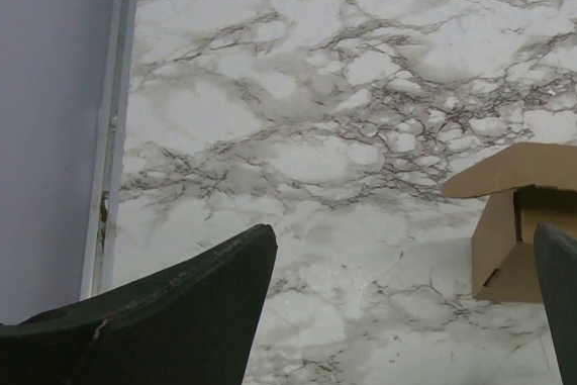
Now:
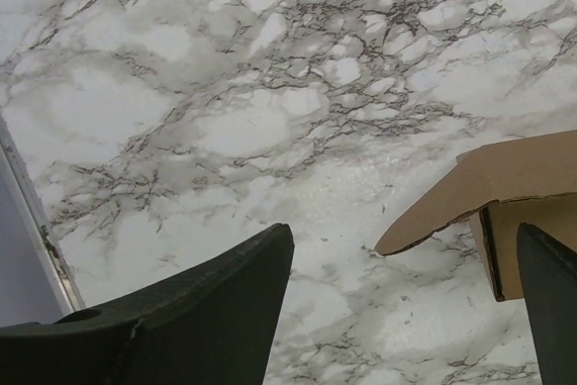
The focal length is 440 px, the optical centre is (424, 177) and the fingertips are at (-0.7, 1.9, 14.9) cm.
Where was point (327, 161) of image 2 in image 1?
[368, 204]
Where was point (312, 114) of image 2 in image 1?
[368, 166]
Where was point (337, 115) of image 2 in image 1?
[387, 172]
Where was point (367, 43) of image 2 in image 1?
[426, 128]
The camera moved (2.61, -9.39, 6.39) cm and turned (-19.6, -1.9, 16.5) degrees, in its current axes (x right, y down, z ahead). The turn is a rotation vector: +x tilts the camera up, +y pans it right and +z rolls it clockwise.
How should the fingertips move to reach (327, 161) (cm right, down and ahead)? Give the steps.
Same point in image 1: (368, 204)
Lens distortion: small
Without the rotation = (368, 204) rotated by (19.6, 1.9, -16.5) degrees = (369, 66)
Parallax in y = 66 − 161 = -95 px
Pixels from centre = 66 − 177 = -111 px
Depth = (focal length × move down − pixels from centre × move ahead) ÷ parallax = (440 × (-9.39) − (-111) × 6.39) ÷ (-95) = (-4131.6 − (-709.29)) ÷ (-95) = -3422.31 ÷ (-95) = 36.0 cm
Right of the camera = (x − centre x) × depth ÷ focal length = (327 − 424) × 36.0 ÷ 440 = -7.9 cm
Down from the camera = (y − centre y) × depth ÷ focal length = (161 − 177) × 36.0 ÷ 440 = -1.3 cm
From the fingertips = (right, down, depth) − fingertips = (-7.9, -1.3, 36.0) − (-0.7, 1.9, 14.9) = (-7.2, -3.2, 21.1) cm
Would the fingertips close on that exact spot? no
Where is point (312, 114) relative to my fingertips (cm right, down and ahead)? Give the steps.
Same point in image 1: (368, 166)
Lens distortion: small
Without the rotation = (368, 166) rotated by (19.6, 1.9, -16.5) degrees = (356, 26)
Parallax in y = 26 − 114 = -88 px
Pixels from centre = 26 − 177 = -151 px
Depth = (focal length × move down − pixels from centre × move ahead) ÷ parallax = (440 × (-9.39) − (-151) × 6.39) ÷ (-88) = (-4131.6 − (-964.89)) ÷ (-88) = -3166.71 ÷ (-88) = 36.0 cm
Right of the camera = (x − centre x) × depth ÷ focal length = (312 − 424) × 36.0 ÷ 440 = -9.2 cm
Down from the camera = (y − centre y) × depth ÷ focal length = (114 − 177) × 36.0 ÷ 440 = -5.2 cm
From the fingertips = (right, down, depth) − fingertips = (-9.2, -5.2, 36.0) − (-0.7, 1.9, 14.9) = (-8.5, -7.1, 21.1) cm
Would the fingertips close on that exact spot? no
